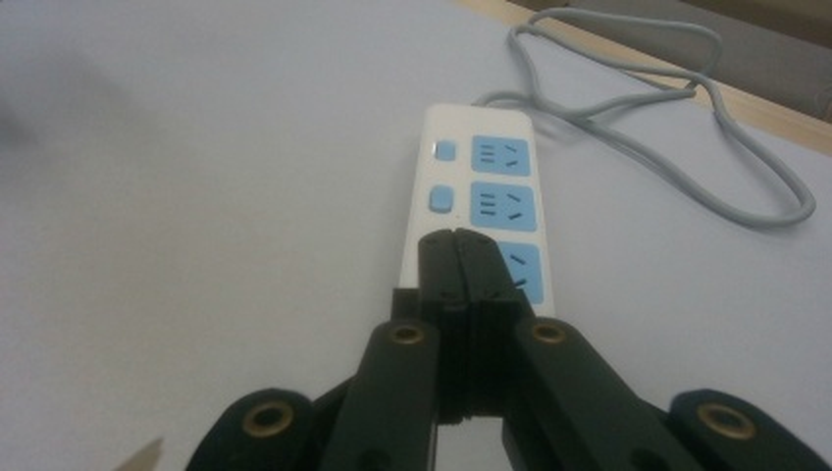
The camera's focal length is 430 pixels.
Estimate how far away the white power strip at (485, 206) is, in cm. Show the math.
Physical span ≈ 7.0 cm
Edge pixels: (412, 195), (542, 215)
Span in the image = √((542 - 412)² + (215 - 195)²) = 132 px
Depth = focal length × physical span / span in the image = 430 × 7.0 / 132 = 22.8 cm
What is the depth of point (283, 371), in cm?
19.7
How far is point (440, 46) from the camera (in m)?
0.397
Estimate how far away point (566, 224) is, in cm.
26.2
